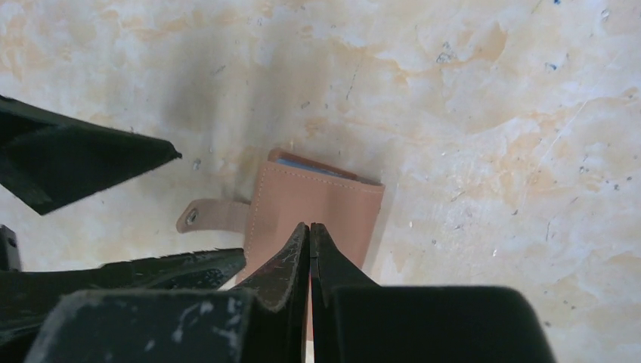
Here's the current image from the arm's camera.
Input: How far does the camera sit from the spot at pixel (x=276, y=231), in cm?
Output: About 19.3 centimetres
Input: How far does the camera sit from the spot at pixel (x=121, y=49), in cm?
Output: About 22.1 centimetres
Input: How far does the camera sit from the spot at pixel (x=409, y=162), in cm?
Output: About 20.1 centimetres
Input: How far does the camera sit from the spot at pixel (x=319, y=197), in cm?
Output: About 19.2 centimetres
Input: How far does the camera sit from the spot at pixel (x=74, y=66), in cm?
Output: About 22.9 centimetres
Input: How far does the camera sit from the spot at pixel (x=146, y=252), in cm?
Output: About 24.1 centimetres
